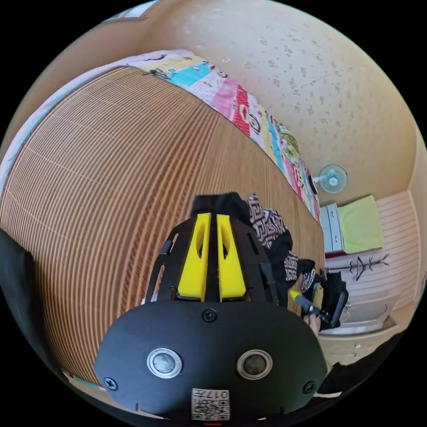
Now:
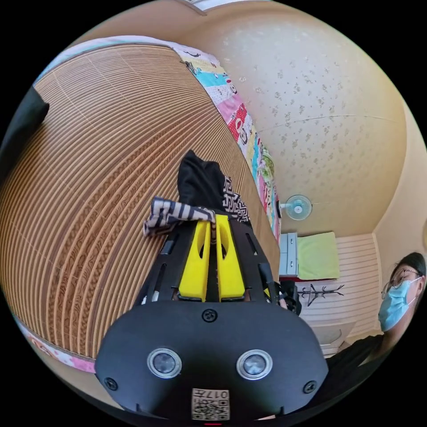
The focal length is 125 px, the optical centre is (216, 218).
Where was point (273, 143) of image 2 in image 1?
[287, 115]
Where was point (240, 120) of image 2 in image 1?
[244, 106]
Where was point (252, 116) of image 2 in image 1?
[254, 95]
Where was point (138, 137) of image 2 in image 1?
[133, 217]
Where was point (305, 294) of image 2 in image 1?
[353, 268]
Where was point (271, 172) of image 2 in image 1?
[296, 150]
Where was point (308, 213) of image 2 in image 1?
[344, 183]
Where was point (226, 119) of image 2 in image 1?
[228, 115]
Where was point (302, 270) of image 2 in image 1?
[347, 243]
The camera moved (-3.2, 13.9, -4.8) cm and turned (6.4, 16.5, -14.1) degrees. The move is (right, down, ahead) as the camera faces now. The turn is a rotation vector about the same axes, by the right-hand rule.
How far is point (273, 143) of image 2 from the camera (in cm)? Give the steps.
Match in image 1: (287, 115)
Lens distortion: too large to triangulate
Depth by eye ≈ 125.9 cm
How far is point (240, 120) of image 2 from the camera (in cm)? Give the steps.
Match in image 1: (244, 106)
Lens distortion: too large to triangulate
Depth by eye ≈ 76.5 cm
